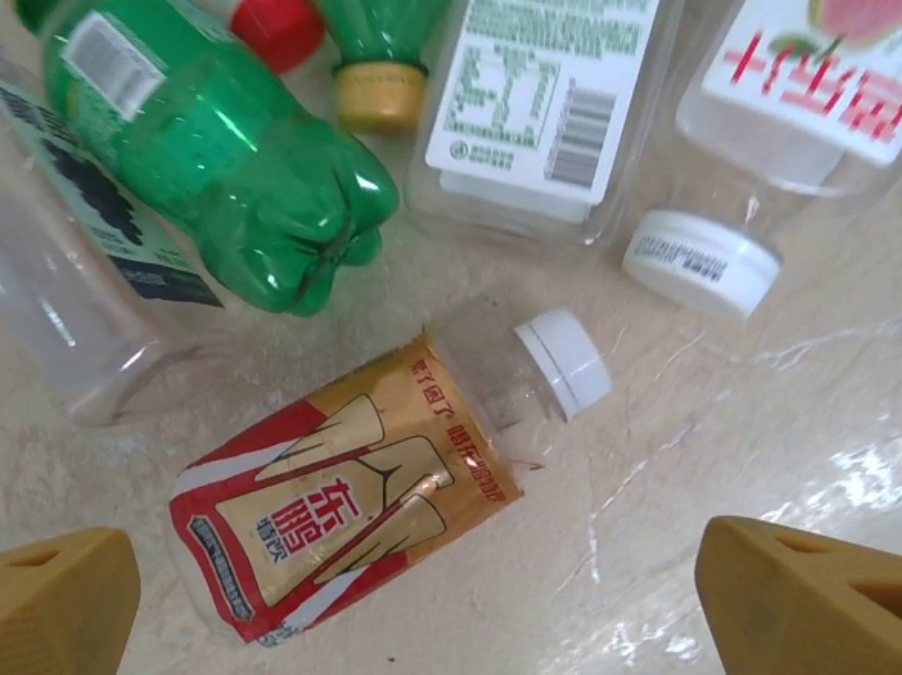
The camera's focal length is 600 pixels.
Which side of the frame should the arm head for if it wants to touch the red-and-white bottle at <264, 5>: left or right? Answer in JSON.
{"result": "left"}
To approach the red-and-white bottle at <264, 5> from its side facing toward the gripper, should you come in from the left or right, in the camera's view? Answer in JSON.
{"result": "right"}
